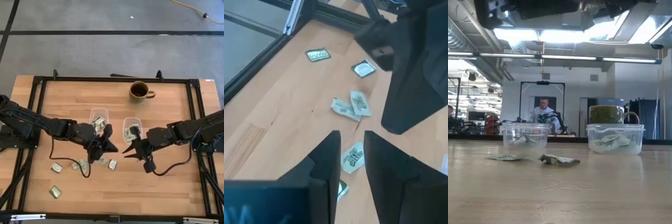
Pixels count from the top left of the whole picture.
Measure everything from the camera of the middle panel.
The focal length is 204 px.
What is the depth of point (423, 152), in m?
0.359
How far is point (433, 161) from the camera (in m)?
0.351
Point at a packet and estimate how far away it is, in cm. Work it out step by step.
Pixel: (353, 155)
Edge pixels: (351, 146), (353, 171)
Apparent span = √((353 − 351)² + (171 − 146)²) = 25 px
Real span ≈ 4.2 cm
Distance from the camera = focal length × real span / apparent span = 204 × 4.2 / 25 = 34.3 cm
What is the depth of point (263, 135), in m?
0.334
